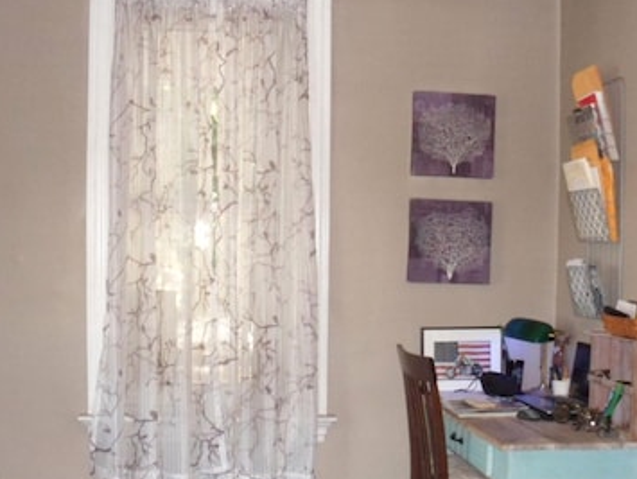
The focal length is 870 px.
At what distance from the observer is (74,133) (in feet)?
11.8

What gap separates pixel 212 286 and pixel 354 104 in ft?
3.21

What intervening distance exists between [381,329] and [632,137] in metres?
1.25

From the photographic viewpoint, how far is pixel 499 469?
2.84 m

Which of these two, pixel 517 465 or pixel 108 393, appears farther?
pixel 108 393

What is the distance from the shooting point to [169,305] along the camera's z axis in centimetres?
352

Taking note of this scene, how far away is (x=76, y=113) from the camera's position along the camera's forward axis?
361 centimetres

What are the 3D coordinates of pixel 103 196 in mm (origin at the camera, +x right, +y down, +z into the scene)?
(-885, -176, 3574)

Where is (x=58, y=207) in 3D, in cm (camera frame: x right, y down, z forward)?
(-108, -13, 359)

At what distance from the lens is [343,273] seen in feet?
12.2

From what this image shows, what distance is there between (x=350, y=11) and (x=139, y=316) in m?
1.55

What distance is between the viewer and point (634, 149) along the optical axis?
3.22 metres

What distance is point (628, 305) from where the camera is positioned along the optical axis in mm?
3107

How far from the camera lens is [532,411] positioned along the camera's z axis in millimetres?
3169

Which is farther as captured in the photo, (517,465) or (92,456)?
(92,456)

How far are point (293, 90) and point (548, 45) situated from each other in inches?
45.1

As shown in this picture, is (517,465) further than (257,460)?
No

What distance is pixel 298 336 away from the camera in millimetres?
3566

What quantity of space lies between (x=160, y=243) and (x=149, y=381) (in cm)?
56

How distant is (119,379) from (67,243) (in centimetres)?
61

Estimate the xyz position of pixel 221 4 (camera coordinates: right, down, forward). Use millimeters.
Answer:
(-394, -948, 3590)
